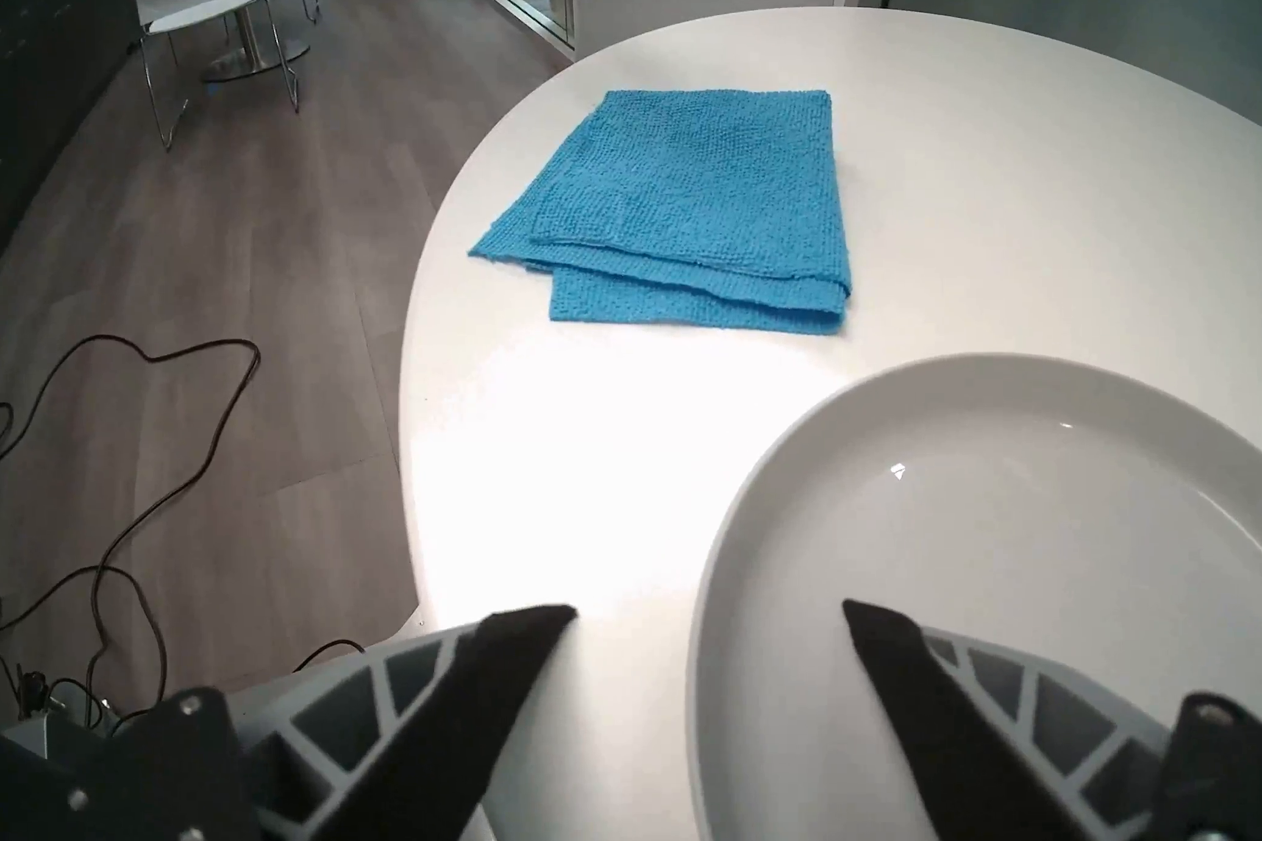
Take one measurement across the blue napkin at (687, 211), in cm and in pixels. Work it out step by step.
True size ≈ 12.9 cm
Opposite edges: (506, 209), (842, 213)
Size in pixels = √((842 − 506)² + (213 − 209)²) = 336 px
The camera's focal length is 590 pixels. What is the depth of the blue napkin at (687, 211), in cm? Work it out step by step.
Distance = focal length × true size / size in pixels = 590 × 12.9 / 336 = 22.7 cm
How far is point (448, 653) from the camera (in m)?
0.095
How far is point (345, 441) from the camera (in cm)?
109.0
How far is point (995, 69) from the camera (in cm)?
42.6
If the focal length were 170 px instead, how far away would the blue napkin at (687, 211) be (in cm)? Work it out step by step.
Distance = focal length × true size / size in pixels = 170 × 12.9 / 336 = 6.5 cm
